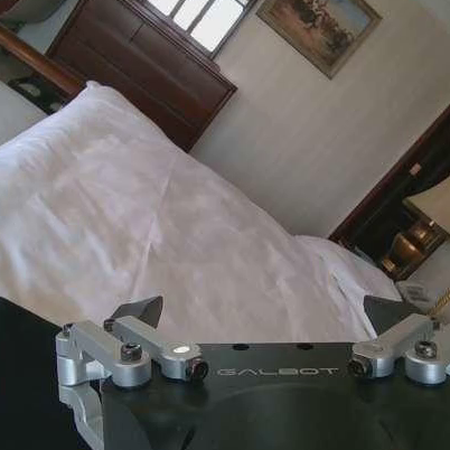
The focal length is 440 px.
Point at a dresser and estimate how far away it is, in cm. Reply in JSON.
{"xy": [112, 41], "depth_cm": 285.0}
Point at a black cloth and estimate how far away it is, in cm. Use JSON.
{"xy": [16, 422], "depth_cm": 37.2}
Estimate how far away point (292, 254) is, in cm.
153.0
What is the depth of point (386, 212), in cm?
380.9
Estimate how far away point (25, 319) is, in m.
0.450
